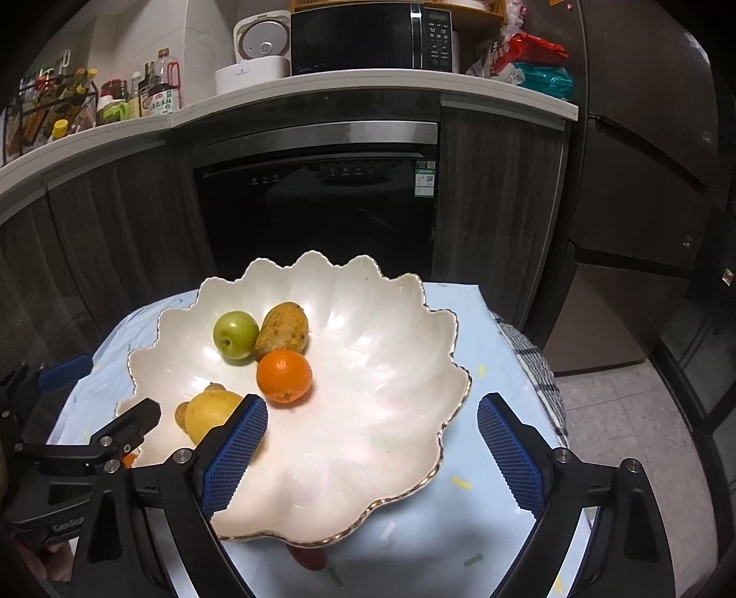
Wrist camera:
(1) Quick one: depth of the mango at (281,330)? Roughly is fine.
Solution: Roughly 10 inches
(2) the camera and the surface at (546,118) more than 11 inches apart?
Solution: Yes
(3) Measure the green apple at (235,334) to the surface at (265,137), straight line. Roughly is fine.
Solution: Roughly 20 inches
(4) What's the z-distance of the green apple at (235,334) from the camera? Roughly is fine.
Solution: Roughly 10 inches
